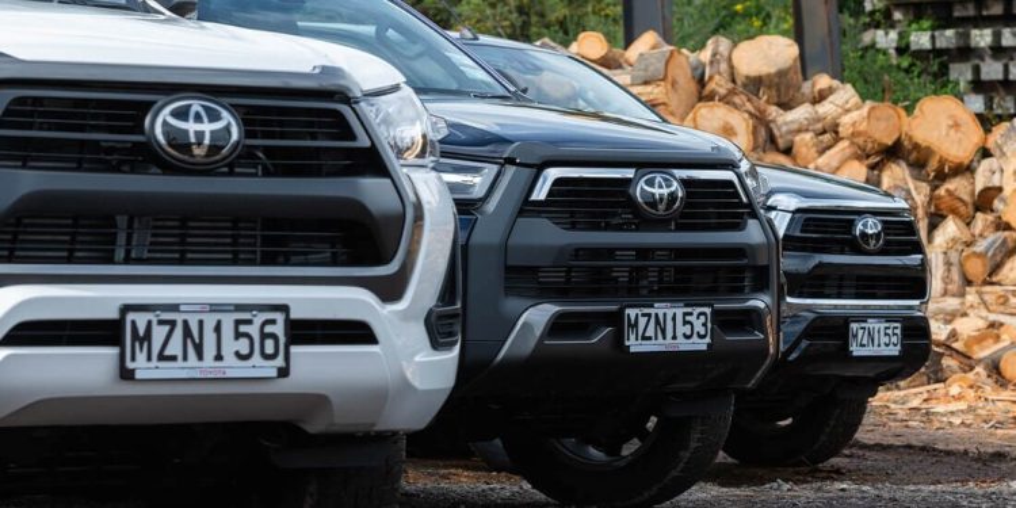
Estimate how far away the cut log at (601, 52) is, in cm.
1298.4
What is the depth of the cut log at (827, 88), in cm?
1278.9
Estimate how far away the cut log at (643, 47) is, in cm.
1294.5
